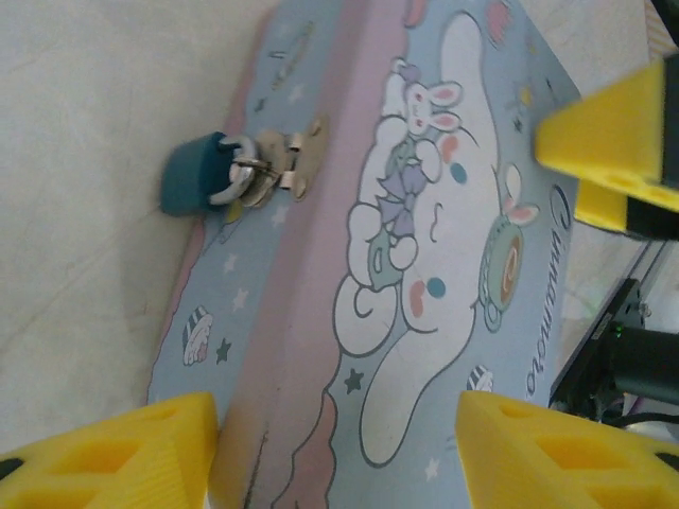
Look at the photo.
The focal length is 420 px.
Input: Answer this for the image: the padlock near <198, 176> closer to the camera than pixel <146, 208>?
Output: yes
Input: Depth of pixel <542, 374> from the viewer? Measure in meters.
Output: about 0.15m
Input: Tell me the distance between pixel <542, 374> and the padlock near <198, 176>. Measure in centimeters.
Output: about 14cm
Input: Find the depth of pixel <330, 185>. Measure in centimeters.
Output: about 9cm
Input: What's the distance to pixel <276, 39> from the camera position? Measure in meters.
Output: about 0.14m
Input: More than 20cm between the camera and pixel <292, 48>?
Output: no
